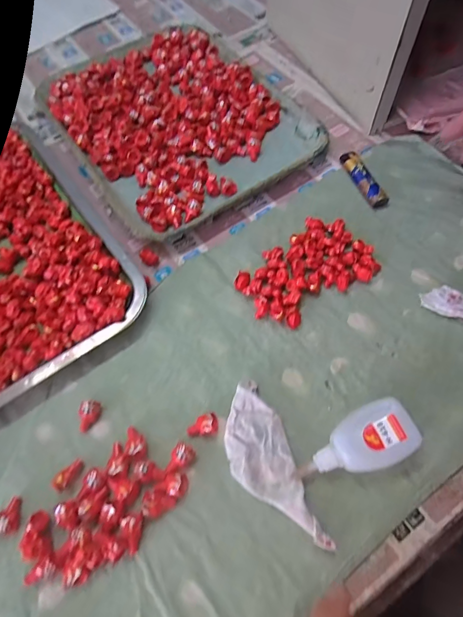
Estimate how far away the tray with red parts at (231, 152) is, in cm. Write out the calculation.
Edges: (117, 216), (301, 107)
True size: about 26.9 cm
Size in the image = sqrt((301 - 117)^2 + (216 - 107)^2) = 214 px
Focal length: about 380 px
Depth = focal length * true size / size in the image = 380 * 26.9 / 214 = 47.8 cm
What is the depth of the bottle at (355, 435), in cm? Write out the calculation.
Edges: (299, 476), (412, 419)
True size: about 9.8 cm
Size in the image = sqrt((412 - 299)^2 + (476 - 419)^2) = 127 px
Depth = focal length * true size / size in the image = 380 * 9.8 / 127 = 29.3 cm
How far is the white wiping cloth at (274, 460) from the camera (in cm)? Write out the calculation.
Edges: (249, 385), (320, 548)
True size: about 14.0 cm
Size in the image = sqrt((320 - 249)^2 + (548 - 385)^2) = 178 px
Depth = focal length * true size / size in the image = 380 * 14.0 / 178 = 29.9 cm
